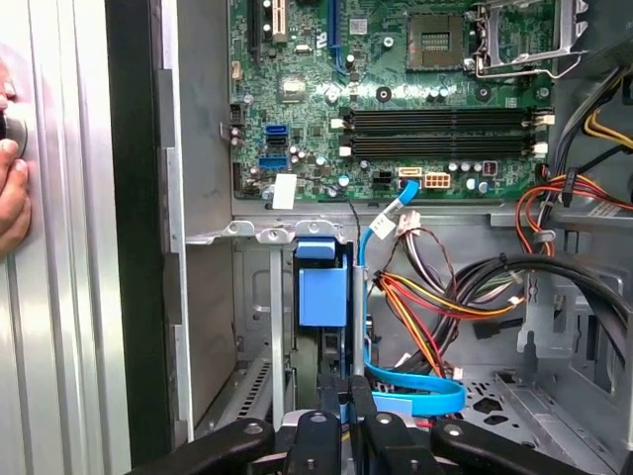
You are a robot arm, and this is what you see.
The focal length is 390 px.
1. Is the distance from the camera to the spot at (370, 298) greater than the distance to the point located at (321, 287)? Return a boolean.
True
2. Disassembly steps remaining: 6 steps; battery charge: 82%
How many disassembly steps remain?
There are 6 disassembly steps remaining.
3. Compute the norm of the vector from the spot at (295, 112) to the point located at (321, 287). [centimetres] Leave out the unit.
17.8
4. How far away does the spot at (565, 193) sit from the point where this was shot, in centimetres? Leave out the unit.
25.6
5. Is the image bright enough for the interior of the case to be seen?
Yes, it is well lit.
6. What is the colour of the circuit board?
Green
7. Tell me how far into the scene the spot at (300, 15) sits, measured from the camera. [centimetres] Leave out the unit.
29.6
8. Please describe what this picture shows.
The picture shows an open computer case containing a green circuit board and bundled cables, with a black gripper at the bottom edge and part of a person's hand at the left.
